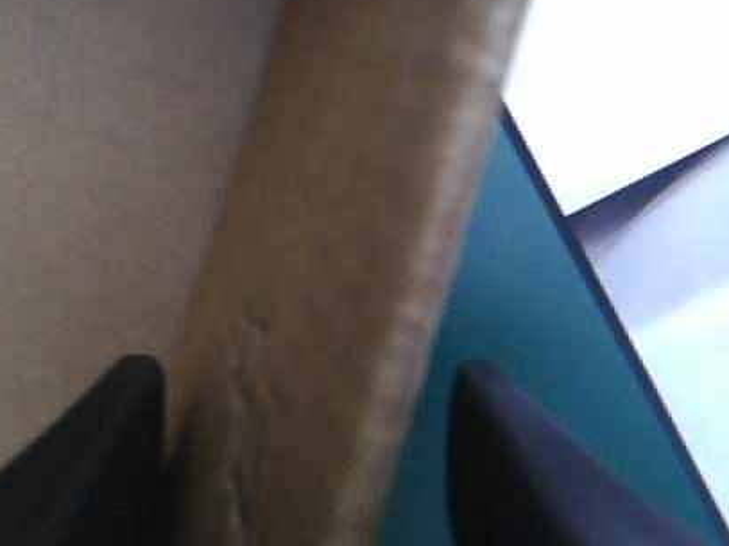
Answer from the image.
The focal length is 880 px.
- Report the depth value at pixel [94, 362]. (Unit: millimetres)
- approximately 154 millimetres
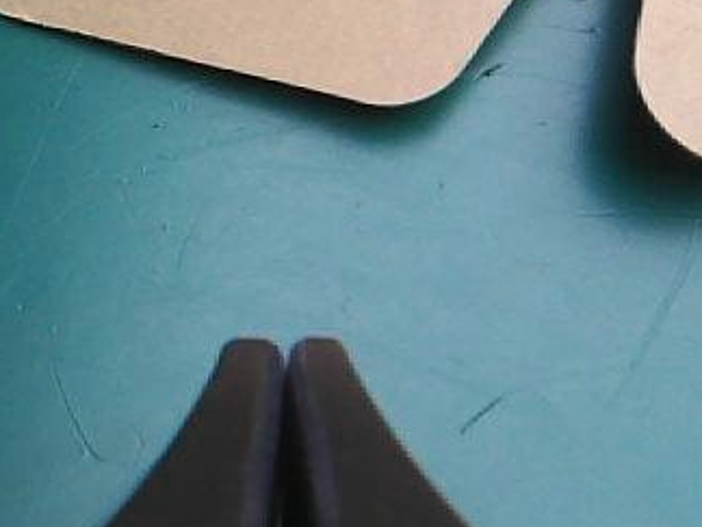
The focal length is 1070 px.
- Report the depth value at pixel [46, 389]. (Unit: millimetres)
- approximately 223 millimetres
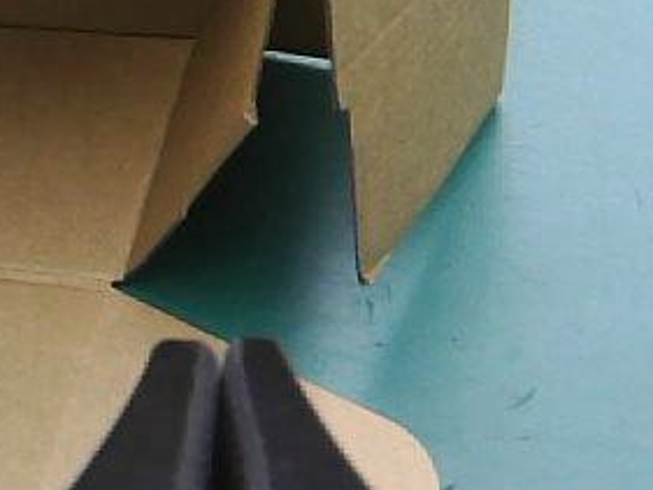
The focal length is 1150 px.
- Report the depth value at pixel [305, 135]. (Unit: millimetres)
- approximately 364 millimetres
